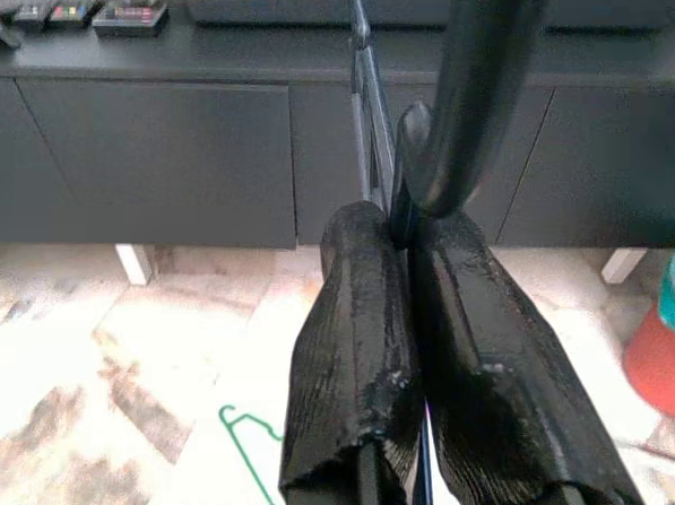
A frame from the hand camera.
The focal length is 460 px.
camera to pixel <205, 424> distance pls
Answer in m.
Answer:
0.839 meters
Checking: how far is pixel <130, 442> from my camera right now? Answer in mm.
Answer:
817 millimeters
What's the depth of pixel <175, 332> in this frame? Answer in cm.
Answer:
98.3 centimeters
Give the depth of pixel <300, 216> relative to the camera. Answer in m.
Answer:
0.778 meters
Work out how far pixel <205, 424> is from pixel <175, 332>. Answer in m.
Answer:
0.228 meters
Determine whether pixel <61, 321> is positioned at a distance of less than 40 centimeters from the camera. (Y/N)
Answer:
N
